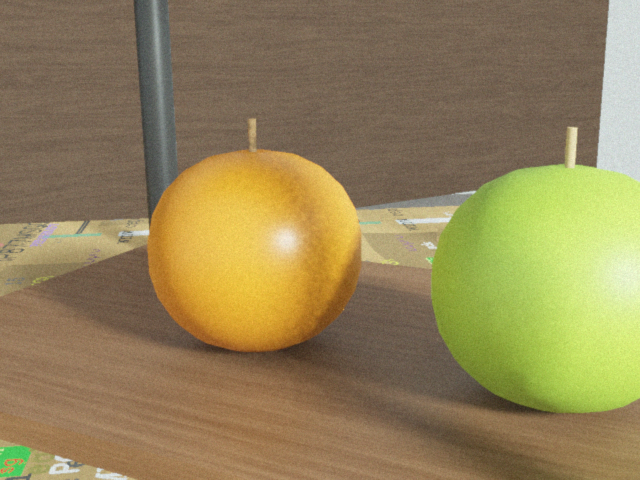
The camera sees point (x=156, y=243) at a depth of 228 millimeters.
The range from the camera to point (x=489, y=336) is 183 millimeters.
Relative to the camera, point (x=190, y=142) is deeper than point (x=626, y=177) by 3671 millimeters.
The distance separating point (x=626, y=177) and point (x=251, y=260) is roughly 100 millimeters.
